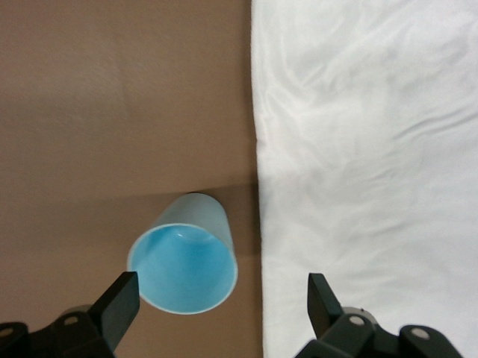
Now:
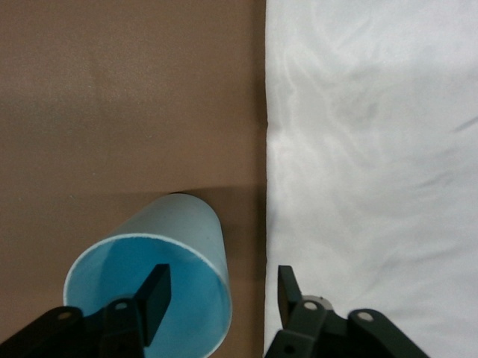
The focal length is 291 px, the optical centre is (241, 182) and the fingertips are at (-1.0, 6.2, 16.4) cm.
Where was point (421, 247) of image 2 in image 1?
[376, 224]
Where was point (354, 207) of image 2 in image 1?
[324, 197]
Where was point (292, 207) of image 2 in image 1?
[278, 200]
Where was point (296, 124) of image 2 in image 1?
[277, 141]
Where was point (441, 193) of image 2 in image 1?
[388, 184]
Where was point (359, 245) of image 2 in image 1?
[330, 225]
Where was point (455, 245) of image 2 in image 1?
[402, 221]
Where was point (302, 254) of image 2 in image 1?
[287, 233]
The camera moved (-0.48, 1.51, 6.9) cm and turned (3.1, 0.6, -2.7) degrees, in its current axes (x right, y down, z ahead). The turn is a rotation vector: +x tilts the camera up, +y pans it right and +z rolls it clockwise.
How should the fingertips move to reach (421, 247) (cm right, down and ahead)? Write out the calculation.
Same point in image 1: (376, 224)
Lens distortion: small
Corrected for the turn = (376, 224) rotated by (-3.1, -0.6, 2.7) degrees = (371, 246)
Shift in x = 371 - 421 = -50 px
Pixels from centre = 371 - 241 = 130 px
Depth = (focal length · move right - pixels from centre · move ahead) / shift = (291 · (-0.48) - 130 · 6.9) / (-50) = (-139.68 - 897) / (-50) = -1036.68 / (-50) = 20.7 cm
Right of the camera ≈ 13.0 cm
Down from the camera ≈ 4.8 cm
From the fingertips = (right, down, depth) - fingertips = (13.0, 4.8, 20.7) - (-1.0, 6.2, 16.4) = (14.0, -1.4, 4.3) cm
Would closing now pinch that exact spot? no
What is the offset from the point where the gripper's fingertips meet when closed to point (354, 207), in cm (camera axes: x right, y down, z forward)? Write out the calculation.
Same point in image 1: (324, 197)
Lens distortion: small
Corrected for the turn = (324, 197) rotated by (-3.1, -0.6, 2.7) degrees = (320, 217)
Shift in x = 320 - 354 = -34 px
Pixels from centre = 320 - 241 = 79 px
Depth = (focal length · move right - pixels from centre · move ahead) / shift = (291 · (-0.48) - 79 · 6.9) / (-34) = (-139.68 - 545.1) / (-34) = -684.78 / (-34) = 20.1 cm
Right of the camera = (x - centre x) · depth / focal length = (354 - 241) · 20.1 / 291 = 7.8 cm
Down from the camera = (y - centre y) · depth / focal length = (207 - 182) · 20.1 / 291 = 1.7 cm
From the fingertips = (right, down, depth) - fingertips = (7.8, 1.7, 20.1) - (-1.0, 6.2, 16.4) = (8.8, -4.5, 3.7) cm
Would closing now pinch that exact spot? no
